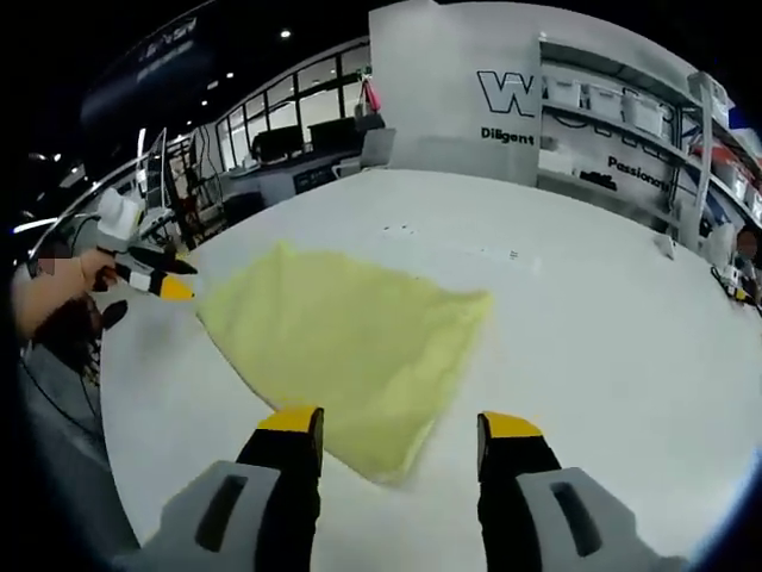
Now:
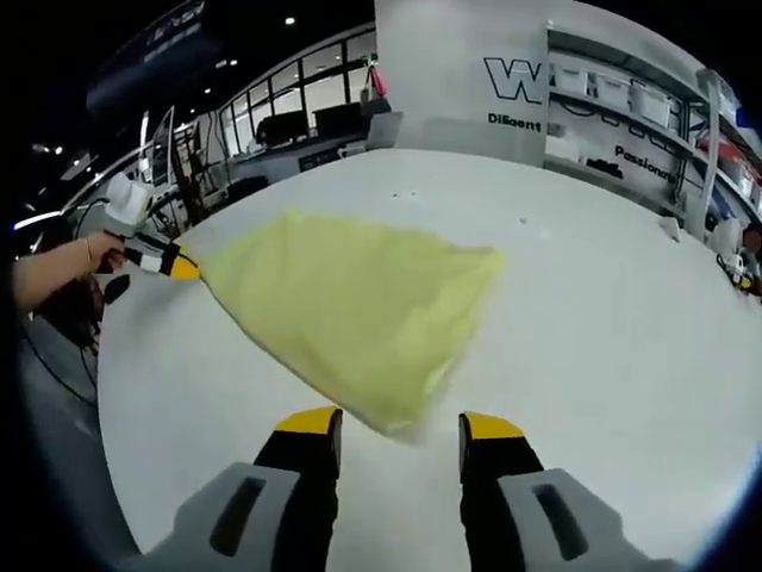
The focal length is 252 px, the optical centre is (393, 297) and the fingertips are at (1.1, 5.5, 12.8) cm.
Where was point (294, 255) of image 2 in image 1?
[287, 299]
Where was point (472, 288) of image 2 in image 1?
[461, 338]
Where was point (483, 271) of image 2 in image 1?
[473, 317]
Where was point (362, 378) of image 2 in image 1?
[351, 431]
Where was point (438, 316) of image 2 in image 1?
[427, 368]
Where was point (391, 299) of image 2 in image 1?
[380, 352]
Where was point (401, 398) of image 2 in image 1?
[388, 453]
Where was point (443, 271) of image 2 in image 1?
[432, 318]
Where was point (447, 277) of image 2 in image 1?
[436, 325]
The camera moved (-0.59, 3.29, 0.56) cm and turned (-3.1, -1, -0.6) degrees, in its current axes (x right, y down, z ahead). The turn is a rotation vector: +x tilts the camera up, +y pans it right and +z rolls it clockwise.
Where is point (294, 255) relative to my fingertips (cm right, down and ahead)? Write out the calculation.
Match in image 1: (287, 299)
Lens distortion: too large to triangulate
Estimated depth ≈ 28.1 cm
Right of the camera ≈ -11.8 cm
Down from the camera ≈ -5.0 cm
From the fingertips = (right, down, depth) − fingertips = (-11.8, -5.0, 28.1) − (1.1, 5.5, 12.8) = (-12.9, -10.5, 15.3) cm
Between the fingers? no
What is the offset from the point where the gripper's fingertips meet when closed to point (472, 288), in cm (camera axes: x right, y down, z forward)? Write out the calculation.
Match in image 1: (461, 338)
Lens distortion: small
With the camera's turn undone = (461, 338) rotated by (3.1, 1, 0.6) degrees = (465, 325)
Shift in y = 325 − 288 = 37 px
Pixels from centre = 325 − 297 = 28 px
Depth = (focal length × move down − pixels from centre × move ahead) / shift = (252 × 3.29 − 28 × 0.56) / 37 = (829.08 − 15.68) / 37 = 813.4 / 37 = 22.0 cm
Right of the camera ≈ 7.1 cm
Down from the camera ≈ -0.7 cm
From the fingertips = (right, down, depth) − fingertips = (7.1, -0.7, 22.0) − (1.1, 5.5, 12.8) = (6.0, -6.2, 9.2) cm
Between the fingers? no
